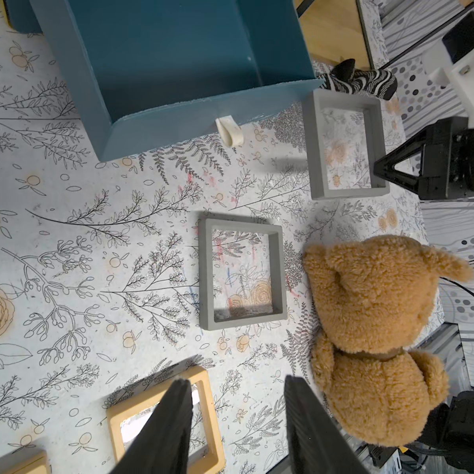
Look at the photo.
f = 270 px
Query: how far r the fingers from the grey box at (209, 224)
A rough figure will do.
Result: 215 millimetres.
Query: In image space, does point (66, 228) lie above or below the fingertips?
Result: Above.
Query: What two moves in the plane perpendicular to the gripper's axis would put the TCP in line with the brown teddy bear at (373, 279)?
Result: 163 millimetres right; 93 millimetres down.
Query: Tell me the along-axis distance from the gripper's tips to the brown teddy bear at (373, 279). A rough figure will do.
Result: 196 millimetres.
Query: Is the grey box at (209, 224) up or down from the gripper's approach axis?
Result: Down.
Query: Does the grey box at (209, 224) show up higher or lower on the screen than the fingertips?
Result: Higher.
